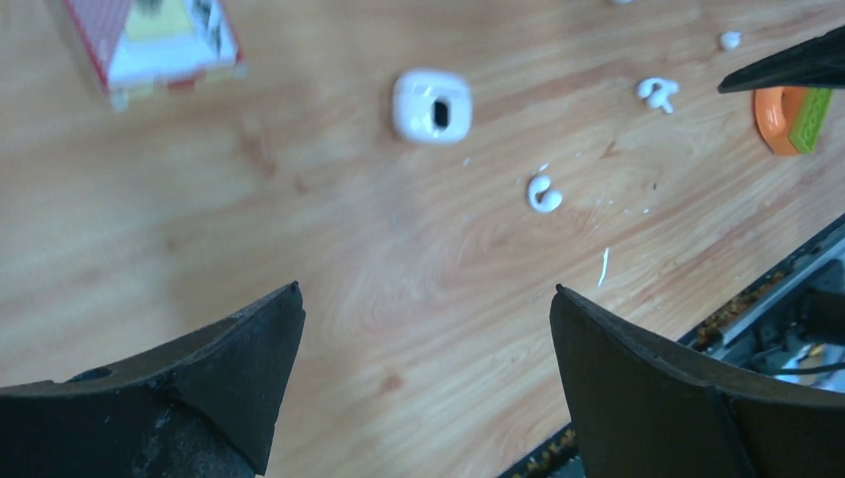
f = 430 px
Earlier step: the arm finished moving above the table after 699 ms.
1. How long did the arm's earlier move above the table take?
The earlier move took 699 ms.
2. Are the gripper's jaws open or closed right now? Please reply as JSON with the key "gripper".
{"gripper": "open"}
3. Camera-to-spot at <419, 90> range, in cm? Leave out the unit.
27
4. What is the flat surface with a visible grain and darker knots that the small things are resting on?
It is a wooden tabletop.
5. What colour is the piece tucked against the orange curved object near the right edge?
Bright green
